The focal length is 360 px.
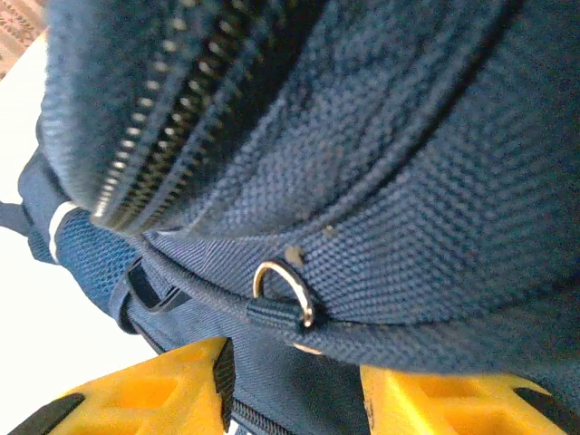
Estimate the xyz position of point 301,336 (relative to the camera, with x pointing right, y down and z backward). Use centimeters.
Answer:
(0.2, 2.1, -6.3)

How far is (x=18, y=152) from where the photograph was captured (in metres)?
0.36

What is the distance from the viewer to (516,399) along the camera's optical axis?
0.06 meters

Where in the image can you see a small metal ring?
[285,291]

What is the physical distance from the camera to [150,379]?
70 millimetres

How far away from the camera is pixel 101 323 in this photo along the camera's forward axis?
0.24 metres

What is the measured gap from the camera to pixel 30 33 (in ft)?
1.69

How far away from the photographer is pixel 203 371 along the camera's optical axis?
0.234 feet

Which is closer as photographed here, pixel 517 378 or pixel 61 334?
pixel 517 378

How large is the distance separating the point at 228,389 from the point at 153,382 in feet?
0.07

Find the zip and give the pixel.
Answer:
(154,127)

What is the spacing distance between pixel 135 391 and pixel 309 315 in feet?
0.13

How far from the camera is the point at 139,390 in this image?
69mm

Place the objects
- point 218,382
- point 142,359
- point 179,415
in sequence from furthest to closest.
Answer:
point 142,359 > point 218,382 > point 179,415

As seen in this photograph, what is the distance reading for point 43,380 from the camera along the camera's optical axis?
23.2cm

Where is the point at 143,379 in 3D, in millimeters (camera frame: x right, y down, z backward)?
(-30, 32, -70)

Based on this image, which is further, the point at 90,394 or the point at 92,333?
the point at 92,333
